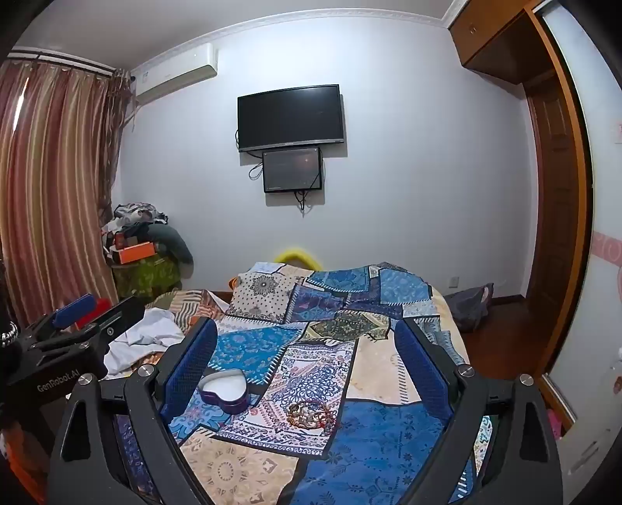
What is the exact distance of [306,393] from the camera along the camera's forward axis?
0.356 m

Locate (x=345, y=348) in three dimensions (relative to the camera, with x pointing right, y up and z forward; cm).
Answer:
(8.8, -19.2, 47.3)

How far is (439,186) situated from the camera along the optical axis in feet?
4.823

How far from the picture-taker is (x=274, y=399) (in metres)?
0.347

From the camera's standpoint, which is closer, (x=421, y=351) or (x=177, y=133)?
(x=421, y=351)

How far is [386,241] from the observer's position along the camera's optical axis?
1638 mm

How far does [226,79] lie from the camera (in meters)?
1.463

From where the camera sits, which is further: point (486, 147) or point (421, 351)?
point (486, 147)

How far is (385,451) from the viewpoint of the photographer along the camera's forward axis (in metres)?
0.209

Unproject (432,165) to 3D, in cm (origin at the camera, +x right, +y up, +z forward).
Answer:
(91.8, 65.2, 143.9)

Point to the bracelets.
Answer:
(311, 414)

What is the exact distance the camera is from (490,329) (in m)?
1.335

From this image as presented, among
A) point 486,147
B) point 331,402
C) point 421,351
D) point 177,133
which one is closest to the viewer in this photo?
point 421,351

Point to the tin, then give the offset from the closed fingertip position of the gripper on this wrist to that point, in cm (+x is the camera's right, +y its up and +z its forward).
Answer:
(224,390), offset (-14.8, -21.5, 25.5)

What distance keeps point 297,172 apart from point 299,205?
0.787 ft

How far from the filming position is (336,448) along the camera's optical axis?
226 mm

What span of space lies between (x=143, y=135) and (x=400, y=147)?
2.203 m

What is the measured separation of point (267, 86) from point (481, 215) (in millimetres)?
1894

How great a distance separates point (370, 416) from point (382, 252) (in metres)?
1.479
